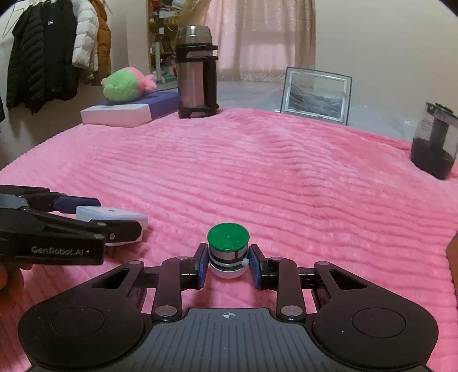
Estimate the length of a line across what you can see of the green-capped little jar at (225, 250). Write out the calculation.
True size ≈ 2.4 cm
Edge pixels: (209, 250), (248, 250)
Size in the image = 248 − 209 = 39 px
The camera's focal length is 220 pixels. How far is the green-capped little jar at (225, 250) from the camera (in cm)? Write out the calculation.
Depth = focal length × true size / size in the image = 220 × 2.4 / 39 = 13.5 cm
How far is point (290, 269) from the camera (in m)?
0.09
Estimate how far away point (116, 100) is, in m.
0.62
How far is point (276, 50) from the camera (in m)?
1.58
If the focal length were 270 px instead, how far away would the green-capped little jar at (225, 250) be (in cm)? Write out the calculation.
Depth = focal length × true size / size in the image = 270 × 2.4 / 39 = 16.6 cm
